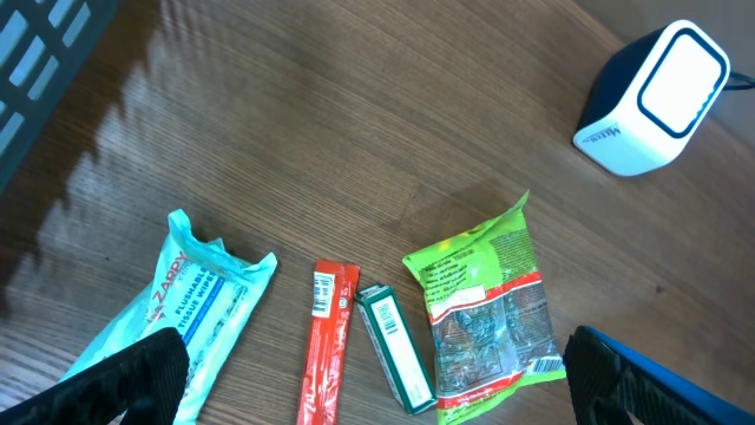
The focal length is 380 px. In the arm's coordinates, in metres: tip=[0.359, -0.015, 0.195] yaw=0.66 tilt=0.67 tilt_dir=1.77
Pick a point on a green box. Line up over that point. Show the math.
Green box: pixel (381, 313)
Where the gripper would land: (285, 291)
Offset right in the picture ≈ 0.065 m
Offset up in the picture ≈ -0.014 m
Picture right, in the arm's axes = (cos(yaw), sin(yaw)) = (cos(0.66), sin(0.66)) = (0.790, 0.613)
Picture up, in the arm's axes = (-sin(yaw), cos(yaw)) = (-0.613, 0.790)
Move = offset right × picture right + offset up × picture up = 0.065 × (0.790, 0.613) + (-0.014) × (-0.613, 0.790) = (0.060, 0.029) m
Goal = tip + move = (0.359, -0.015) + (0.060, 0.029) = (0.419, 0.014) m
Length of the move = √(0.060² + 0.029²) = 0.067 m
Lined up before moving (within 0.02 m)? 0.067 ≥ 0.02, so no
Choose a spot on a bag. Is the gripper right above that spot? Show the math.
Bag: pixel (201, 296)
Where the gripper would land: (285, 291)
Offset right in the picture ≈ -0.056 m
Offset up in the picture ≈ -0.001 m
Picture right, in the arm's axes = (cos(yaw), sin(yaw)) = (cos(0.66), sin(0.66)) = (0.790, 0.613)
Picture up, in the arm's axes = (-sin(yaw), cos(yaw)) = (-0.613, 0.790)
Move = offset right × picture right + offset up × picture up = -0.056 × (0.790, 0.613) + (-0.001) × (-0.613, 0.790) = (-0.044, -0.035) m
Goal = tip + move = (0.359, -0.015) + (-0.044, -0.035) = (0.315, -0.050) m
Length of the move = √((-0.044)² + (-0.035)²) = 0.056 m
Lined up (within 0.02 m)? 0.056 ≥ 0.02, so no
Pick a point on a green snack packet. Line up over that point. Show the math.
Green snack packet: pixel (476, 272)
Where the gripper would land: (285, 291)
Offset right in the picture ≈ 0.143 m
Offset up in the picture ≈ 0.016 m
Picture right, in the arm's axes = (cos(yaw), sin(yaw)) = (cos(0.66), sin(0.66)) = (0.790, 0.613)
Picture up, in the arm's axes = (-sin(yaw), cos(yaw)) = (-0.613, 0.790)
Move = offset right × picture right + offset up × picture up = 0.143 × (0.790, 0.613) + 0.016 × (-0.613, 0.790) = (0.103, 0.100) m
Goal = tip + move = (0.359, -0.015) + (0.103, 0.100) = (0.462, 0.085) m
Length of the move = √(0.103² + 0.100²) = 0.144 m
Lined up before moving (within 0.02 m)? 0.144 ≥ 0.02, so no
